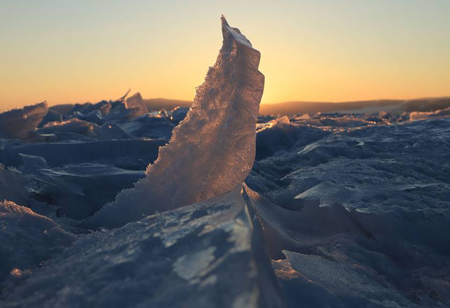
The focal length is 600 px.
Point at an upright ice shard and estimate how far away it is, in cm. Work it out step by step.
Position in the image: (203, 139)
Edges: (116, 226), (259, 53)
Size in pixels = sqrt((259 - 116)^2 + (226 - 53)^2) = 224 px
Actual size: about 58.0 cm
Distance = focal length * actual size / size in pixels = 600 * 58.0 / 224 = 155.4 cm
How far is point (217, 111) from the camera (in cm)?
155.5
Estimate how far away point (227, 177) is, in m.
1.528
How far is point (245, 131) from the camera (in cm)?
153.4
